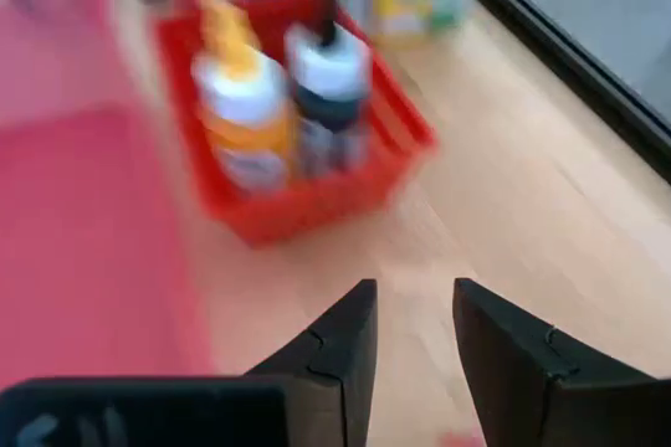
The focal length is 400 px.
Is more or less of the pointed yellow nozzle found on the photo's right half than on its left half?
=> less
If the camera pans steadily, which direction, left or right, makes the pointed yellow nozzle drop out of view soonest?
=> right
